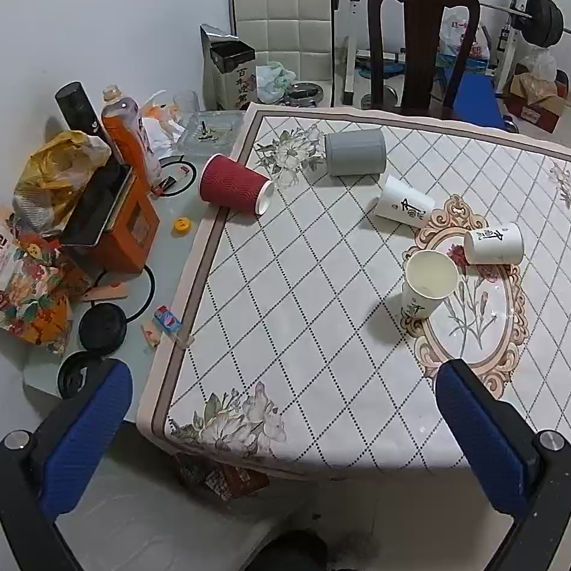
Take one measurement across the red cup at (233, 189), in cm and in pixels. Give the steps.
Real size ≈ 7.2 cm
Opposite edges: (226, 205), (245, 167)
Size in pixels = √((245 − 226)² + (205 − 167)²) = 42 px
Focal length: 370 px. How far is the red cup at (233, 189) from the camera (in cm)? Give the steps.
Depth = focal length × real size ÷ size in pixels = 370 × 7.2 ÷ 42 = 63.4 cm
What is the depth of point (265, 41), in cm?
135.0
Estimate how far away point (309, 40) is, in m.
1.318
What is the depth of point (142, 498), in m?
0.530
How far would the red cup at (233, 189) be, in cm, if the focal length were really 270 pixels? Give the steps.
Depth = focal length × real size ÷ size in pixels = 270 × 7.2 ÷ 42 = 46.3 cm
